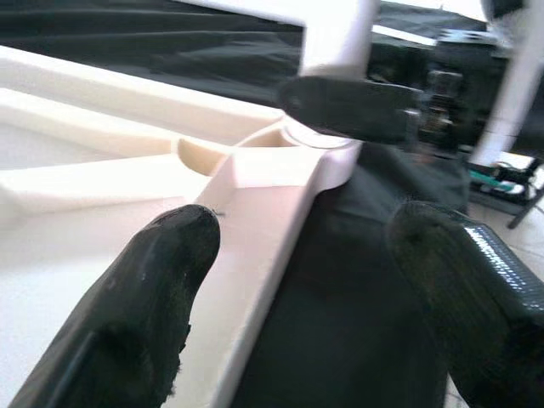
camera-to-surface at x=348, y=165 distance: 236mm
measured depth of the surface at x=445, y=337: 72mm
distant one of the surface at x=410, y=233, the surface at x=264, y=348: the surface at x=264, y=348
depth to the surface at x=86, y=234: 197mm
